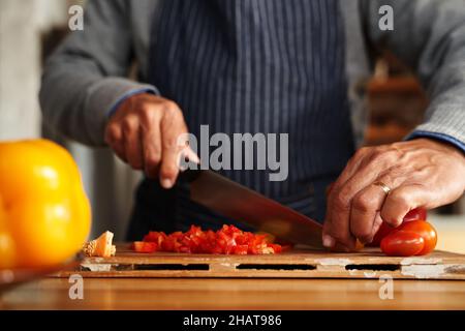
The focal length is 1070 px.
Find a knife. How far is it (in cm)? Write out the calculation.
Location: (250, 207)
Edge pixels: (180, 175), (320, 240)
Span in the image = √((320 - 180)² + (240 - 175)²) = 154 px
Physical span ≈ 19.0 cm
Depth = focal length · physical span / span in the image = 1070 · 19.0 / 154 = 132.0 cm
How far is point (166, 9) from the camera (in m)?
1.58
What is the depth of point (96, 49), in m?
1.64
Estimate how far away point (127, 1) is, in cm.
161.9
